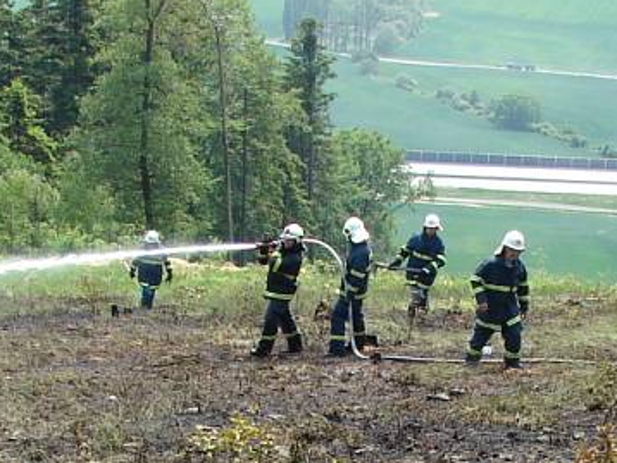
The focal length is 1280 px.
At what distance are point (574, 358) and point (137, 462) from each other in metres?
7.60

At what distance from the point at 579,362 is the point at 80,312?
28.6ft

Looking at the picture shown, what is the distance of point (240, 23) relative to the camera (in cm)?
5251

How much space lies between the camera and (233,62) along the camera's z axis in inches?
2071

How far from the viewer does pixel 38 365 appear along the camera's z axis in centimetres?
1669

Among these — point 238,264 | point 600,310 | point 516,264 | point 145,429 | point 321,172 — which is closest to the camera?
point 145,429

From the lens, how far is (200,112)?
47.7 m

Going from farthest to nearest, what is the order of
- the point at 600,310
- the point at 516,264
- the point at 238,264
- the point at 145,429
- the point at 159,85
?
the point at 159,85 → the point at 238,264 → the point at 600,310 → the point at 516,264 → the point at 145,429

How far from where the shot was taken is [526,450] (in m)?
12.2

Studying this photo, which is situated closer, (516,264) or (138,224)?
(516,264)

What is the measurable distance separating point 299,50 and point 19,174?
25.8 metres

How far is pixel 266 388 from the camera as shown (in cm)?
1496

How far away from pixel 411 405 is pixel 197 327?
21.3ft

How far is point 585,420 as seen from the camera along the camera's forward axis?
43.4ft

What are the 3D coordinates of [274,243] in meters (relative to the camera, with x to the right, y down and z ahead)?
(-0.45, 0.16, 16.93)

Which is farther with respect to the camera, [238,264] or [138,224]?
[138,224]

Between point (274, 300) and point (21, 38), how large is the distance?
46.2 metres

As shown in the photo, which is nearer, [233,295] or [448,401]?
[448,401]

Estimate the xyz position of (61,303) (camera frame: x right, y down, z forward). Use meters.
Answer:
(-4.39, 1.28, 22.39)

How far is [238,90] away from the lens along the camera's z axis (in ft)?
178

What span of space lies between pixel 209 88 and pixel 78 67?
6.83 metres

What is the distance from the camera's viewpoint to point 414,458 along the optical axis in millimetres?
11969

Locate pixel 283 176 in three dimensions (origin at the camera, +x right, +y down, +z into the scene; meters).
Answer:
(-1.15, -2.50, 58.20)
